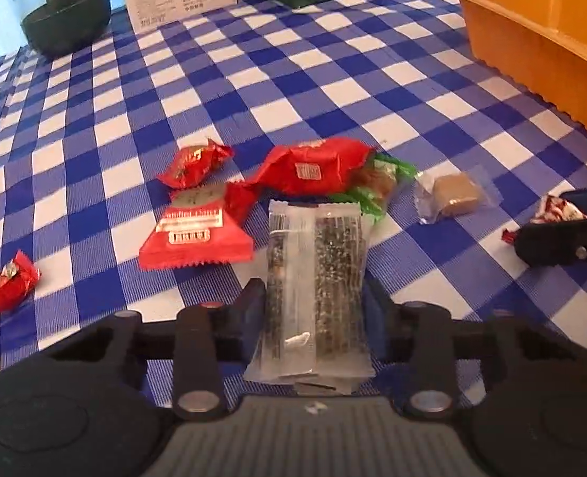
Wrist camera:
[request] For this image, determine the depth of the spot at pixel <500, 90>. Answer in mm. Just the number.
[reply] 261
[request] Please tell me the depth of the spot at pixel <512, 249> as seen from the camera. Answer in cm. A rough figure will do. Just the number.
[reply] 18
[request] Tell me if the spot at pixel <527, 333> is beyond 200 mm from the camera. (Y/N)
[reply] N.
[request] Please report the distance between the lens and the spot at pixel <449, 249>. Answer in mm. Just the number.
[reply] 184
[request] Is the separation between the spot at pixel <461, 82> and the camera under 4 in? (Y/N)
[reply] N.
